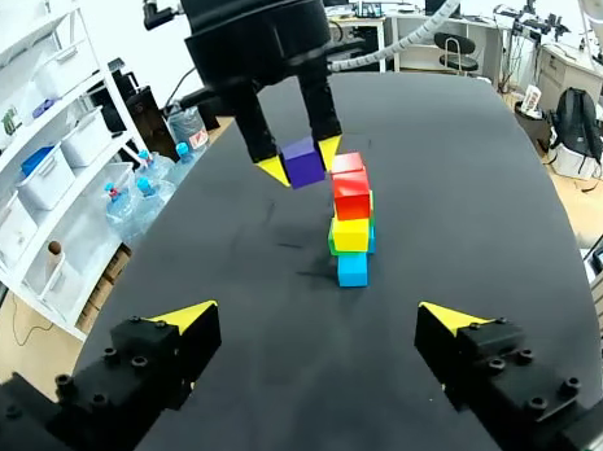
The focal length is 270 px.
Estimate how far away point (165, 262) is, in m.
0.353
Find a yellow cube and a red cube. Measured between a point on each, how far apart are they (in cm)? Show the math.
Yellow cube: pixel (350, 233), depth ~ 24.1 cm
Red cube: pixel (350, 187), depth ~ 23.2 cm
Gap across the image ~ 4.1 cm
Depth gap = 24.1 - 23.2 = 0.9 cm
Distance = sqrt(gap across the image**2 + depth gap**2) = sqrt(4.1**2 + 0.9**2) = 4.2 cm
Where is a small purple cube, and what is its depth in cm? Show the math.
Pixel: (301, 156)
Edges: (296, 143), (309, 182)
Apparent size = sqrt((309 - 296)**2 + (182 - 143)**2) = 41 px
Real size ~ 3.6 cm
Distance from the camera = focal length * real size / apparent size = 270 * 3.6 / 41 = 23.7 cm
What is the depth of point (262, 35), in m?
0.099
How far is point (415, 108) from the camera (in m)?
0.556
